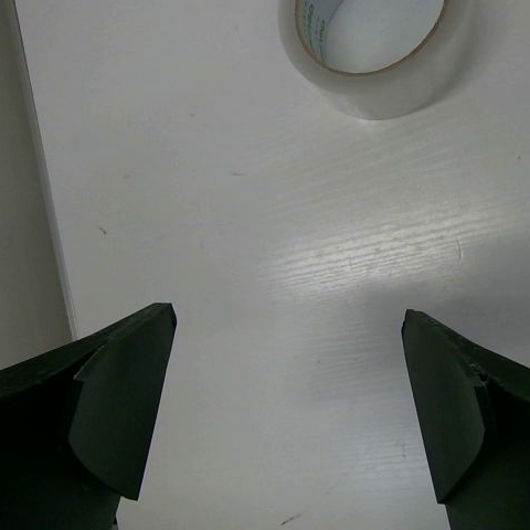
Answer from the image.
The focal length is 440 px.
1. If the hand keeps moving straight where it points, how far until the fingertips are level with the tape roll at x=394, y=91? Report lengths in inches. Just the number.
5.0
2. In this wrist-cam shot, is the tape roll at x=394, y=91 on the left or the right side of the fingers?
right
